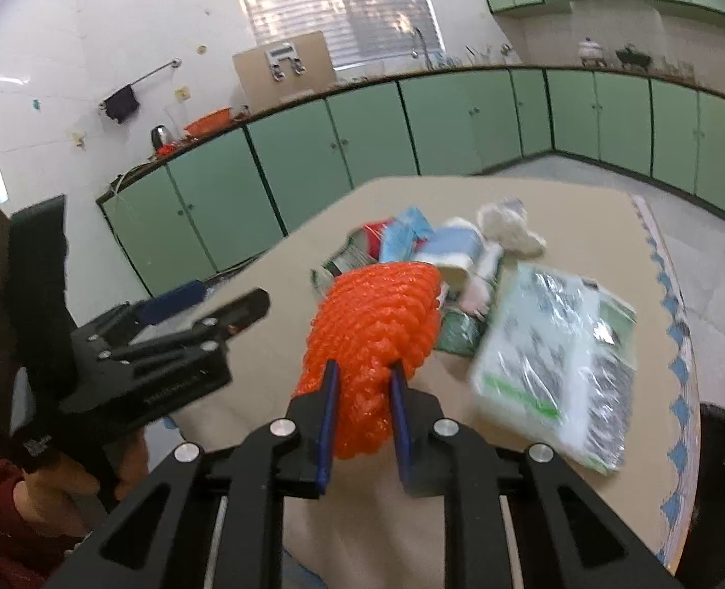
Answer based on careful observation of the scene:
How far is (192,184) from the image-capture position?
1.342 m

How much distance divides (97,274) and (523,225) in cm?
184.7

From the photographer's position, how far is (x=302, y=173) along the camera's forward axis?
1546mm

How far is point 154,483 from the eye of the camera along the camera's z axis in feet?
0.173

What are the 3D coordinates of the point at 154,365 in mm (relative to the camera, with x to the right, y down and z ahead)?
(-92, 31, 113)

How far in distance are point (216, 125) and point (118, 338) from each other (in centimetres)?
149.0

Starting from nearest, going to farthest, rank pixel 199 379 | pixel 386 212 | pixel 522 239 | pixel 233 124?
pixel 199 379 → pixel 522 239 → pixel 386 212 → pixel 233 124

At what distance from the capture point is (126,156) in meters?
1.446

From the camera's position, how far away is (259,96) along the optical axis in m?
1.424

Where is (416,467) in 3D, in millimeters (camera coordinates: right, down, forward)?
(13, 43, 68)

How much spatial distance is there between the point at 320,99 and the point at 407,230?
144.2 cm

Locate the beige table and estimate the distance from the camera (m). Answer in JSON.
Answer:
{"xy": [271, 347], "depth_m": 0.307}

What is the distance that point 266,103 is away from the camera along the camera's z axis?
1.462 m

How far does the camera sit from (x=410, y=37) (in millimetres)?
1736

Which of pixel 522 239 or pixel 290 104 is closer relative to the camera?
pixel 522 239

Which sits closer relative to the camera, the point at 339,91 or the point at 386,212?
the point at 386,212

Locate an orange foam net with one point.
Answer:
(379, 311)

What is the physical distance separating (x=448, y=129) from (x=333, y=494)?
6.463ft

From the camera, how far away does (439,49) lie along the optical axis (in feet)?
6.026
